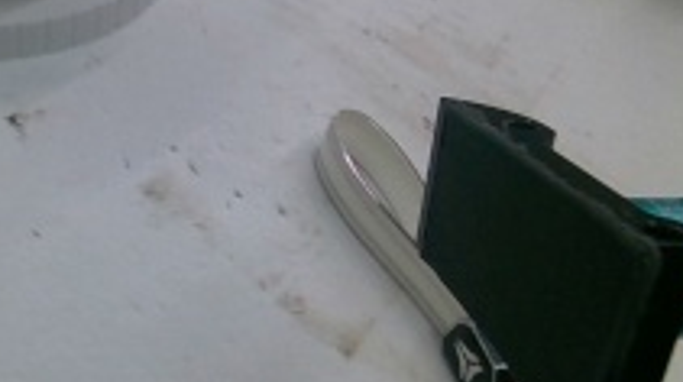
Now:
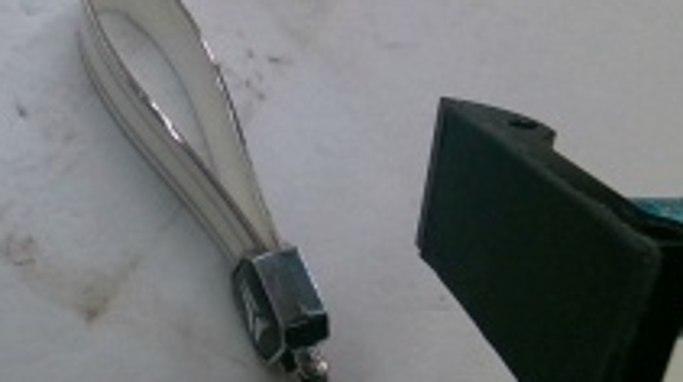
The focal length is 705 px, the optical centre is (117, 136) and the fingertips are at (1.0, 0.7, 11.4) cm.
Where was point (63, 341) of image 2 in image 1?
[330, 368]
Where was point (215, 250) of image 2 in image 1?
[427, 322]
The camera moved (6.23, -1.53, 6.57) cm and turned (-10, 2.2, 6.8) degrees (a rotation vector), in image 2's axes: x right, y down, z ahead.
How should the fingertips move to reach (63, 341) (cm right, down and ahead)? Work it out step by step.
Same point in image 1: (330, 368)
Lens distortion: small
Corrected for the turn = (330, 368) rotated by (10, -2.2, -6.8) degrees = (311, 213)
Shift in x = 311 - 63 = 248 px
Pixels from centre = 311 - 117 = 194 px
Depth = (focal length · move right - pixels from centre · move ahead) / shift = (705 · 6.23 - 194 · 6.57) / 248 = (4392.15 - 1274.58) / 248 = 3117.57 / 248 = 12.6 cm
Right of the camera = (x - centre x) · depth / focal length = (63 - 117) · 12.6 / 705 = -1.0 cm
Down from the camera = (y - centre y) · depth / focal length = (341 - 136) · 12.6 / 705 = 3.7 cm
Offset = (right, down, depth) - fingertips = (-1.0, 3.7, 12.6) - (1.0, 0.7, 11.4) = (-2.0, 3.0, 1.2) cm
Would the fingertips close on that exact spot? no
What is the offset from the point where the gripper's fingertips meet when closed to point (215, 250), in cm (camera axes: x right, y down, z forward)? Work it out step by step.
Same point in image 1: (427, 322)
Lens distortion: small
Corrected for the turn = (427, 322) rotated by (10, -2.2, -6.8) degrees = (400, 159)
Shift in x = 400 - 215 = 185 px
Pixels from centre = 400 - 117 = 283 px
Depth = (focal length · move right - pixels from centre · move ahead) / shift = (705 · 6.23 - 283 · 6.57) / 185 = (4392.15 - 1859.31) / 185 = 2532.84 / 185 = 13.7 cm
Right of the camera = (x - centre x) · depth / focal length = (215 - 117) · 13.7 / 705 = 1.9 cm
Down from the camera = (y - centre y) · depth / focal length = (250 - 136) · 13.7 / 705 = 2.2 cm
Offset = (right, down, depth) - fingertips = (1.9, 2.2, 13.7) - (1.0, 0.7, 11.4) = (0.9, 1.5, 2.3) cm
Would the fingertips close on that exact spot? no
